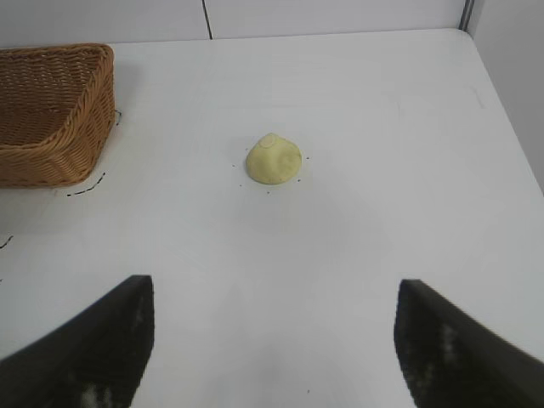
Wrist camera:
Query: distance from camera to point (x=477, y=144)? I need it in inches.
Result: Around 20.5 in.
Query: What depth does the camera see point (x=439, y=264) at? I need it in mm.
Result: It's roughly 414 mm from the lens.
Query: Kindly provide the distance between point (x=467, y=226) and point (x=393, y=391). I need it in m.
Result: roughly 0.188 m
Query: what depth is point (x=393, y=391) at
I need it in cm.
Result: About 34.1 cm from the camera.
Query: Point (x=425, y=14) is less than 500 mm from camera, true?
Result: no
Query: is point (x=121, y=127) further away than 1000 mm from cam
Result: no
